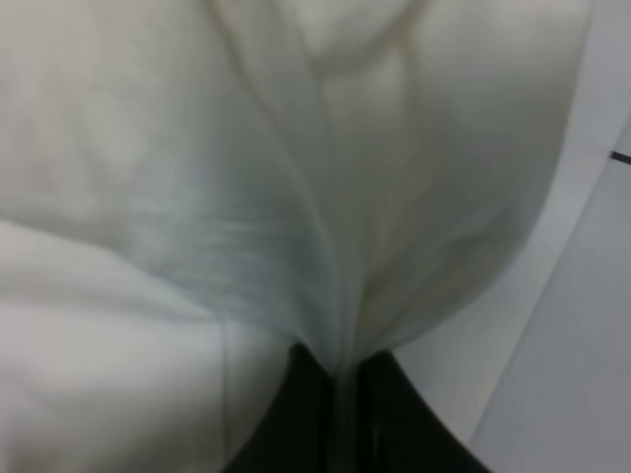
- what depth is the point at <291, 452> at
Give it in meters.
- 0.086 meters
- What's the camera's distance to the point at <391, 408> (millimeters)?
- 101 millimeters
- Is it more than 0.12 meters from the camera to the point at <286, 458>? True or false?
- false
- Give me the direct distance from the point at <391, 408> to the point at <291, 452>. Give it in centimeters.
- 2.2 centimeters
